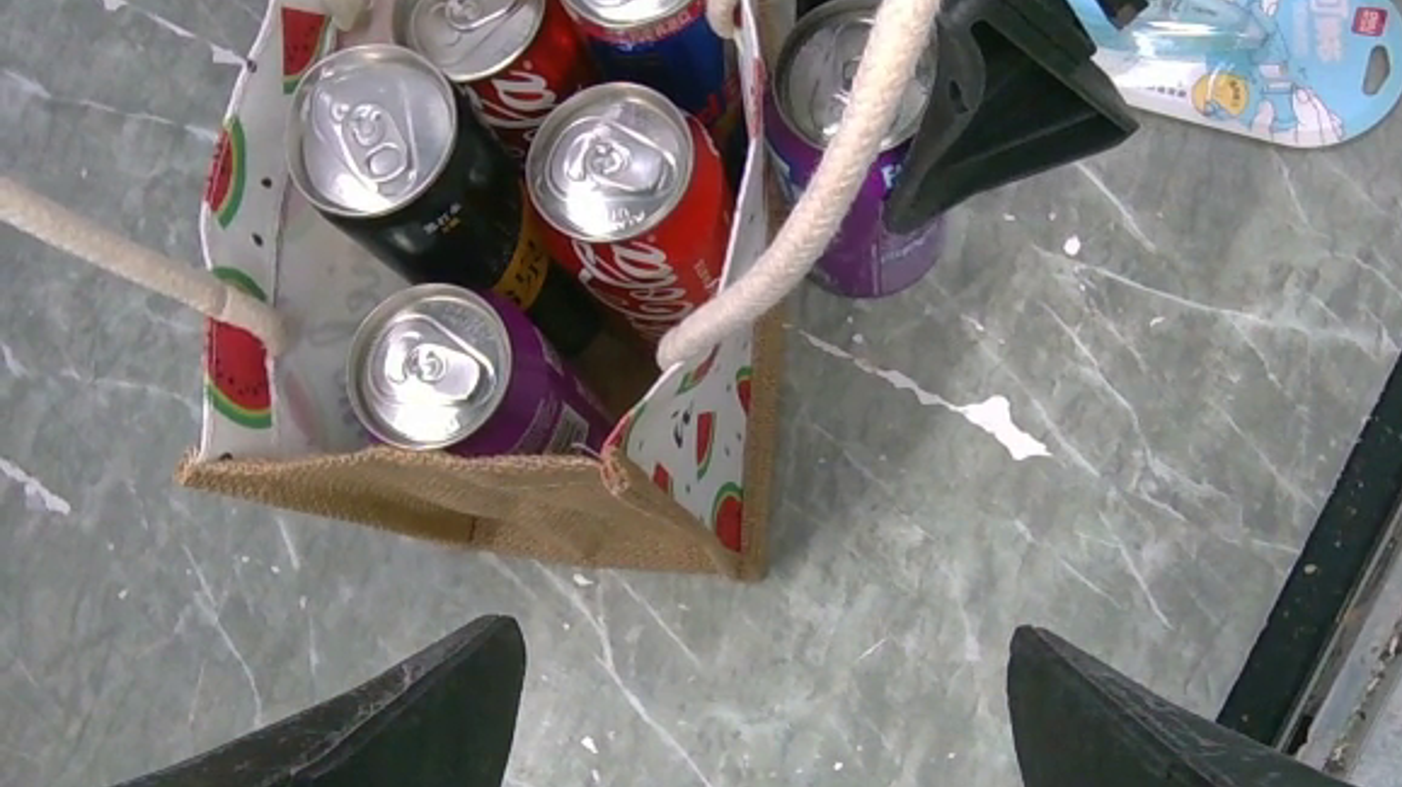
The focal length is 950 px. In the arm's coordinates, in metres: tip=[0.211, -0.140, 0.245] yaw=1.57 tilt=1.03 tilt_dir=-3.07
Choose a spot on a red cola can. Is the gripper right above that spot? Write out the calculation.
Red cola can: at (625, 180)
Where the gripper would land: (852, 668)
Offset right in the image ≈ -0.063 m
Offset up in the image ≈ 0.148 m
Image right, in the arm's axes = (cos(yaw), sin(yaw)) = (cos(1.57), sin(1.57)) = (0.001, 1.000)
Image up, in the arm's axes = (-sin(yaw), cos(yaw)) = (-1.000, 0.001)
Move = offset right × image right + offset up × image up = -0.063 × (0.001, 1.000) + 0.148 × (-1.000, 0.001) = (-0.148, -0.063) m
New position = tip + move = (0.211, -0.140) + (-0.148, -0.063) = (0.063, -0.203) m
Distance to move = √((-0.148)² + (-0.063)²) = 0.161 m
Lined up (within 0.02 m)? 0.161 ≥ 0.02, so no
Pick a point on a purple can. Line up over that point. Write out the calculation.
Purple can: at (454, 374)
Where the gripper would land: (852, 668)
Offset right in the image ≈ -0.116 m
Offset up in the image ≈ 0.088 m
Image right, in the arm's axes = (cos(yaw), sin(yaw)) = (cos(1.57), sin(1.57)) = (0.001, 1.000)
Image up, in the arm's axes = (-sin(yaw), cos(yaw)) = (-1.000, 0.001)
Move = offset right × image right + offset up × image up = -0.116 × (0.001, 1.000) + 0.088 × (-1.000, 0.001) = (-0.088, -0.116) m
New position = tip + move = (0.211, -0.140) + (-0.088, -0.116) = (0.123, -0.256) m
Distance to move = √((-0.088)² + (-0.116)²) = 0.146 m
Lined up to begin with (within 0.02 m)? 0.146 ≥ 0.02, so no
